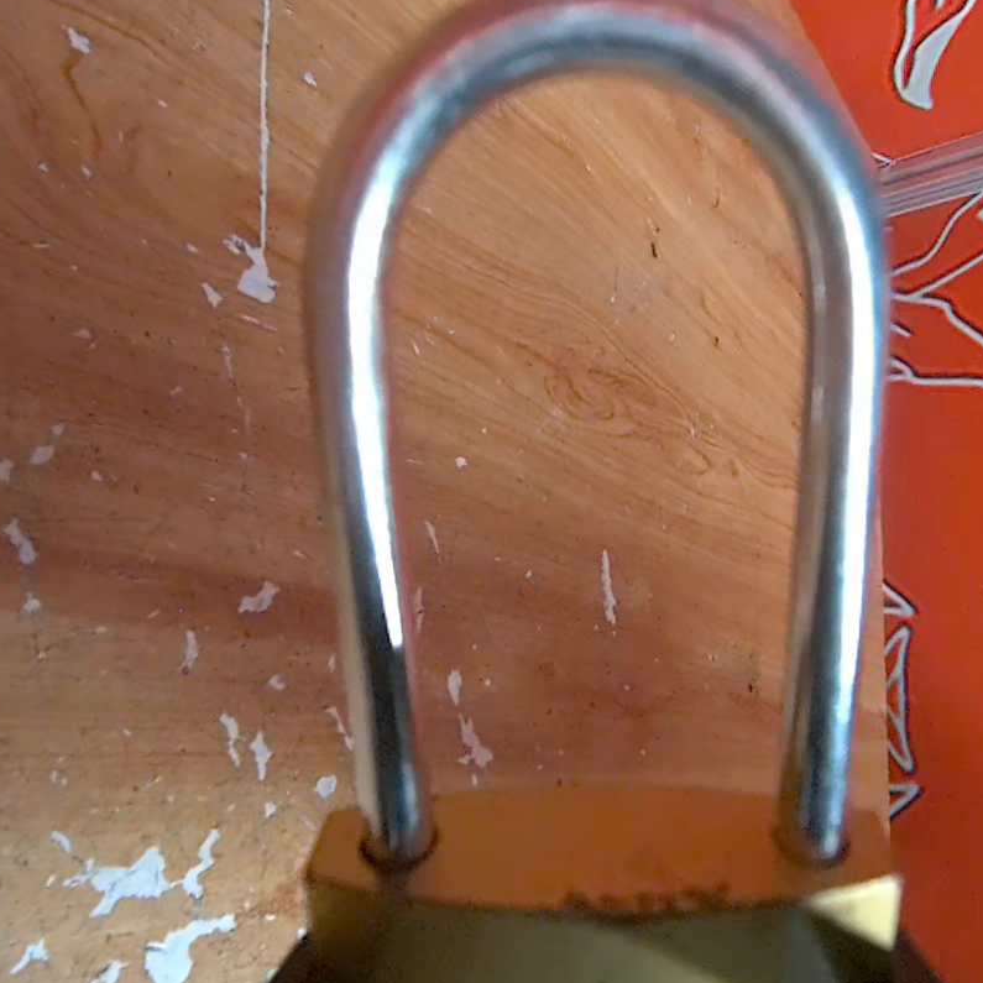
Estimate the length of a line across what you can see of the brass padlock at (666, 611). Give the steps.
Physical span ≈ 4.6 cm
Edges: (340, 611), (864, 611)
Span in pixels = 864 − 340 = 524 px
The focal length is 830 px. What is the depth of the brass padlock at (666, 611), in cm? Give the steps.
Depth = focal length × physical span / span in pixels = 830 × 4.6 / 524 = 7.3 cm
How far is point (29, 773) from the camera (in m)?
0.163
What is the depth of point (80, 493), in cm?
17.5
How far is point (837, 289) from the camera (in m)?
0.064
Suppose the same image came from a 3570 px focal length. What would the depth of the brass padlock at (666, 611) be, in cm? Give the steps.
Depth = focal length × physical span / span in pixels = 3570 × 4.6 / 524 = 31.3 cm
